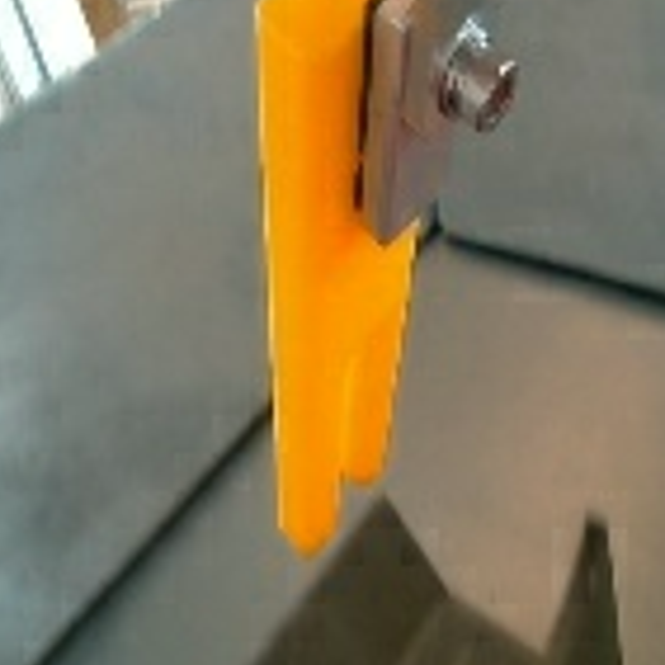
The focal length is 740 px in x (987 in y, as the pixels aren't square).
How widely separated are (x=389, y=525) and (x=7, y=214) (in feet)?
0.845

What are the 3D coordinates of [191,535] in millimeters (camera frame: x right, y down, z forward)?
(-74, 79, 384)

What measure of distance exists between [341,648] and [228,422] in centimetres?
15.2

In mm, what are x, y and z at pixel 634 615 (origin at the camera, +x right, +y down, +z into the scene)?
(114, 80, 282)

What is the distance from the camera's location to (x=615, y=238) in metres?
0.403

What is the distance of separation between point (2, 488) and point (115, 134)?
0.173 m

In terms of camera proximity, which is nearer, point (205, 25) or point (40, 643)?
point (40, 643)

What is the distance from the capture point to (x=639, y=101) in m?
0.401

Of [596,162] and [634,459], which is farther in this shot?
[596,162]

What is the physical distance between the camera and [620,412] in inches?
13.71

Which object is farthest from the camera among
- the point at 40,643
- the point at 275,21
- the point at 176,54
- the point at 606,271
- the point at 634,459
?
the point at 176,54

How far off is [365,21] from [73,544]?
0.307 metres

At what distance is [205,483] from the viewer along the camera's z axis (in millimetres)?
404

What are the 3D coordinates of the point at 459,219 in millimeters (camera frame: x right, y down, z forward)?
(82, -55, 480)

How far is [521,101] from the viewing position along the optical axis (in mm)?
454

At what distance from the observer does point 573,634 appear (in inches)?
8.42

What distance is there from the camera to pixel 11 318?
0.394 m

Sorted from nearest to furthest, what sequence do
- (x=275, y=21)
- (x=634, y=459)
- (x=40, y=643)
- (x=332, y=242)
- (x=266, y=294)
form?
(x=275, y=21)
(x=332, y=242)
(x=634, y=459)
(x=40, y=643)
(x=266, y=294)

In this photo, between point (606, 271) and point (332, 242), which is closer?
point (332, 242)

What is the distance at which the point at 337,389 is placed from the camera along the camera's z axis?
0.596 feet

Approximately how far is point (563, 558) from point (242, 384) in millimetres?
192

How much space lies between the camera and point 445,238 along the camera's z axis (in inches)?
19.34
